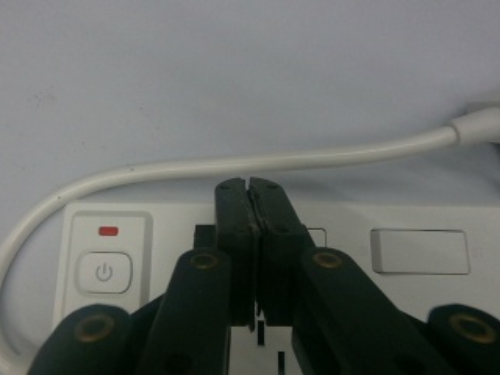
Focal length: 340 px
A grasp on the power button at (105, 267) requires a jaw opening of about 0.7 in.
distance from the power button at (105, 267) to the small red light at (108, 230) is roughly 0.5 in
